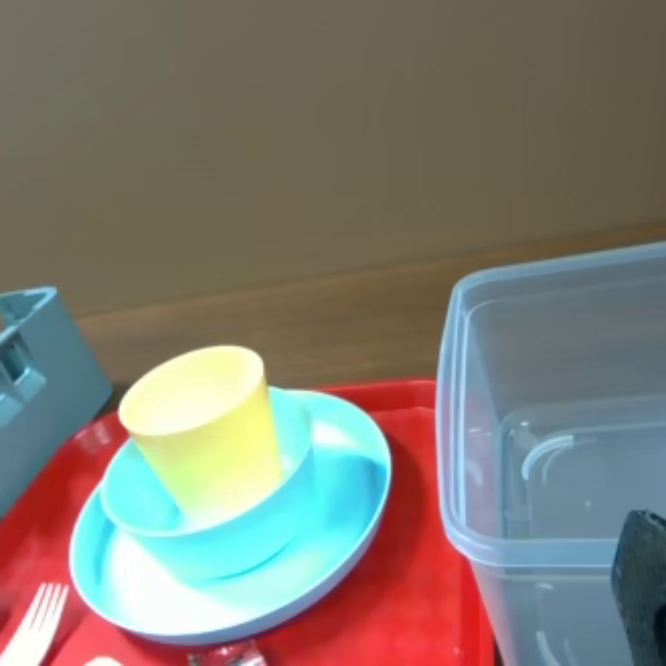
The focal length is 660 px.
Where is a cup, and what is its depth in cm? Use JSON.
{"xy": [191, 444], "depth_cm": 30.8}
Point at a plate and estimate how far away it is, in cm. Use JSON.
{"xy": [187, 614], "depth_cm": 31.5}
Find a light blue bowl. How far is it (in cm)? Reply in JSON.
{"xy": [199, 551], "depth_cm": 30.8}
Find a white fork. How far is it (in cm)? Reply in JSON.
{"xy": [33, 634], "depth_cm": 33.4}
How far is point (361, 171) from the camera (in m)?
0.60
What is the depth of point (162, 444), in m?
0.31
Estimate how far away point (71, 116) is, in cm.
62.8
